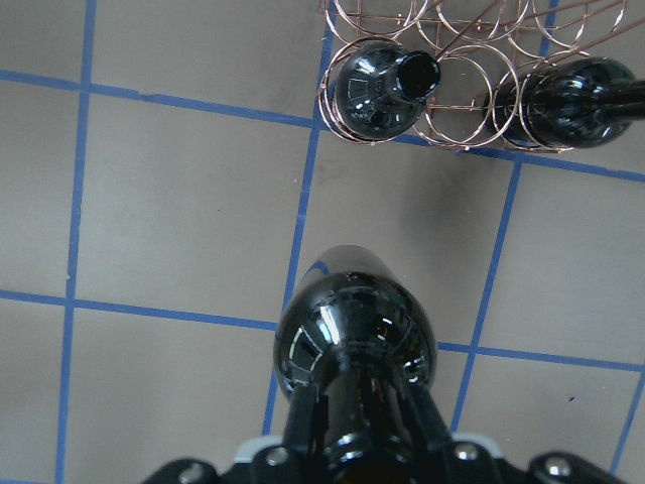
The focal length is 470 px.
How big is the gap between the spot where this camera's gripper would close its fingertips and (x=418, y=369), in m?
0.050

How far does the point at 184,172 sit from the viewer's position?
1.669 feet

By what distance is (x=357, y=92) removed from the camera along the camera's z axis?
339mm

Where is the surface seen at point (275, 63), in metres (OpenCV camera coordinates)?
(-0.056, -0.186, 0.493)

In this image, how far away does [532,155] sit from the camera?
0.534 m

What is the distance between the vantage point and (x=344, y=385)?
153 mm

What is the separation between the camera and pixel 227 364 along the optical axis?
0.558m

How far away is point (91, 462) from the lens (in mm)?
571

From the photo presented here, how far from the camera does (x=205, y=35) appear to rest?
48.2 cm

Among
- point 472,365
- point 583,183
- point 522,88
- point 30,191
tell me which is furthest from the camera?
point 472,365

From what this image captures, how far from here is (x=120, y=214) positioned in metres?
0.512

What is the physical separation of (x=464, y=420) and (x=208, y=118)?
48.3 centimetres

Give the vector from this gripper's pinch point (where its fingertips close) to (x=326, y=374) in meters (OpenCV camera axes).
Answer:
(-0.012, -0.010, 0.013)

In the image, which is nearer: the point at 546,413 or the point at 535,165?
the point at 535,165

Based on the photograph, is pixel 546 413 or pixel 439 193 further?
pixel 546 413

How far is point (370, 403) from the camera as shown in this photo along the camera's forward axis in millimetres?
138

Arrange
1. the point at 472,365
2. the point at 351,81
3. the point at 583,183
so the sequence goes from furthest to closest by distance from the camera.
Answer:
the point at 472,365 → the point at 583,183 → the point at 351,81

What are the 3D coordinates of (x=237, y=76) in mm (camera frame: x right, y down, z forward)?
(-97, -172, 493)

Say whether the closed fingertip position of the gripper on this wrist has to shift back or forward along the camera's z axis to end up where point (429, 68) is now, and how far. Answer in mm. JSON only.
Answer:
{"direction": "forward", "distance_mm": 102}

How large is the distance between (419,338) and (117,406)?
0.485 metres

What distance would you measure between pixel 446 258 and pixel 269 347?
0.236 metres

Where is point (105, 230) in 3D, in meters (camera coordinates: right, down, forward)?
(-0.247, -0.009, 0.514)

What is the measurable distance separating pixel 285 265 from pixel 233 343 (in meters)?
0.114

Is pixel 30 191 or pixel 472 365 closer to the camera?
pixel 30 191

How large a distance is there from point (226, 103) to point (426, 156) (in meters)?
0.228

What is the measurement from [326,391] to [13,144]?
0.494 meters

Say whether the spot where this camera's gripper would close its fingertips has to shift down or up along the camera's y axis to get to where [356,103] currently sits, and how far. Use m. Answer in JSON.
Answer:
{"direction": "up", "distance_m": 0.159}
